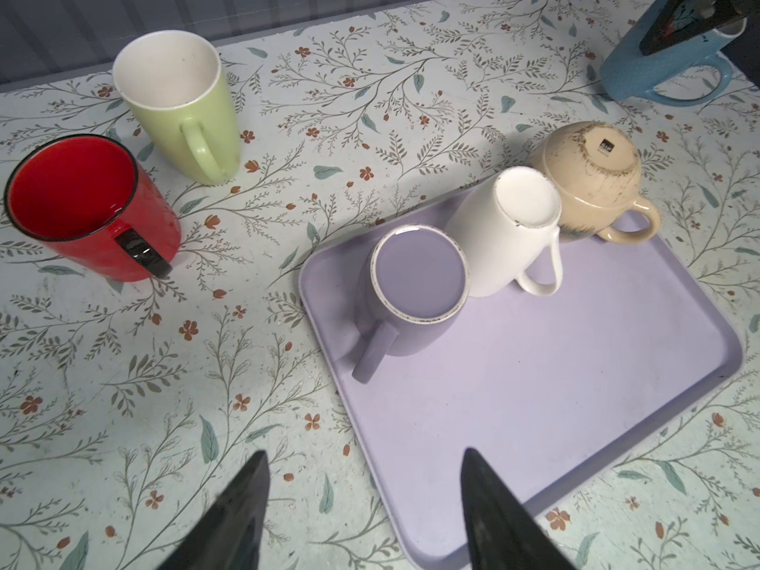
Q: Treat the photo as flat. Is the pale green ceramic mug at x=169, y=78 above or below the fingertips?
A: Above
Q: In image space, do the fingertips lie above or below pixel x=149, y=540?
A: Above
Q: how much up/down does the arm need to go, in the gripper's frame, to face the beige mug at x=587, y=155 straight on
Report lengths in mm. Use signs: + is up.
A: 58
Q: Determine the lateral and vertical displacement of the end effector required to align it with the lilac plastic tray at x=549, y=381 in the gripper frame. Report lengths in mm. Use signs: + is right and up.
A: [175, -121]
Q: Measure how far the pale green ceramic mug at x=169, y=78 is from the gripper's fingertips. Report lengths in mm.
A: 350
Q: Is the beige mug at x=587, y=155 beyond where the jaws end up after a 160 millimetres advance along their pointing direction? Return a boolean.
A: True
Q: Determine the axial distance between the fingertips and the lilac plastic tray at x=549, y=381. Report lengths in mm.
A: 166
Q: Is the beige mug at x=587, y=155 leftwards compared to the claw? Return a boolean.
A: False
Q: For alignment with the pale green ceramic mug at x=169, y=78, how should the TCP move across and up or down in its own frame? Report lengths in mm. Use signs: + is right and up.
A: [-174, 115]
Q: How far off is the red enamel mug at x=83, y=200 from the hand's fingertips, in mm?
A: 331
